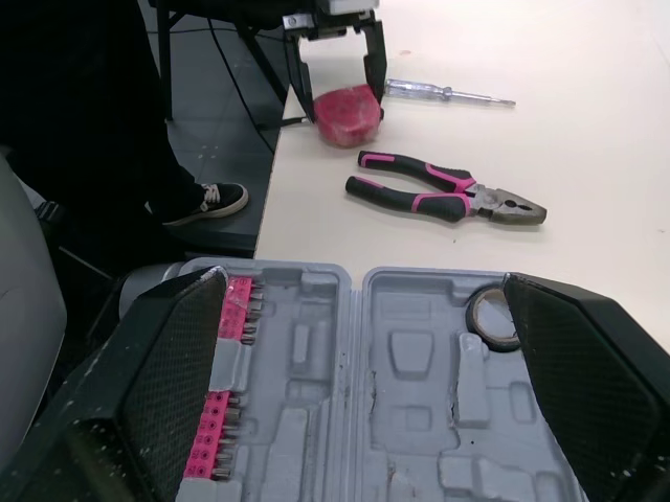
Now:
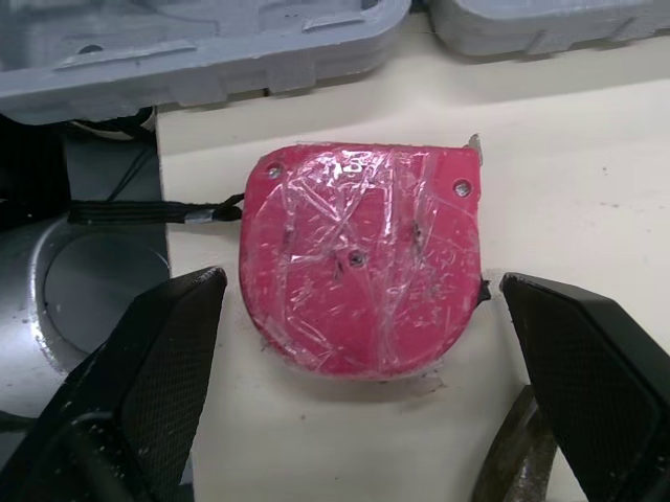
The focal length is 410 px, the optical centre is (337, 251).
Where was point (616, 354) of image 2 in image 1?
on the gripper
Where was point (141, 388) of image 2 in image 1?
on the gripper
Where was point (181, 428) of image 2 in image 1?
on the gripper
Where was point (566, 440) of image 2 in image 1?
on the gripper
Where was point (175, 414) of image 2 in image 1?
on the gripper
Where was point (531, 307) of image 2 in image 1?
on the gripper
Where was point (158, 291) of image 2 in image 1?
on the gripper
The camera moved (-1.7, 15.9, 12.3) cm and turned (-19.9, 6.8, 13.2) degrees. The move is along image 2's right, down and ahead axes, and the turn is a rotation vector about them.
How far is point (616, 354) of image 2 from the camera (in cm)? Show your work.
In image 1: it moves with the camera, so can't triangulate
Estimated depth ≈ 6.3 cm
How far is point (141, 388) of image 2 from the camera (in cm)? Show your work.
In image 1: it moves with the camera, so can't triangulate
Estimated depth ≈ 6.0 cm
